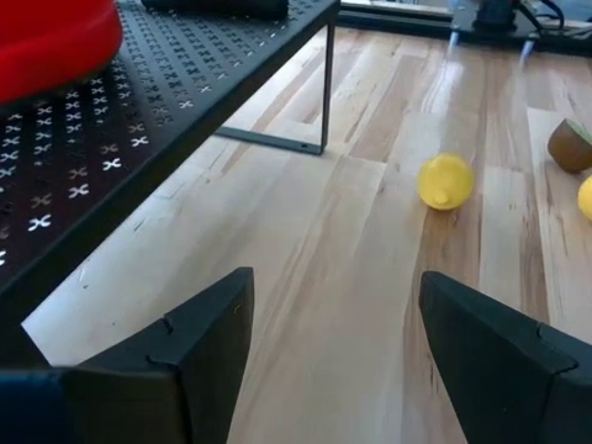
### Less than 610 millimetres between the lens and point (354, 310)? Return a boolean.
True

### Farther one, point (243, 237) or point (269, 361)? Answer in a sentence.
It would be point (243, 237).

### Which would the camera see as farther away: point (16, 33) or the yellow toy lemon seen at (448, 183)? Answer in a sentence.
The yellow toy lemon seen at (448, 183) is farther.

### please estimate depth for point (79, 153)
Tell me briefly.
Approximately 148 millimetres.

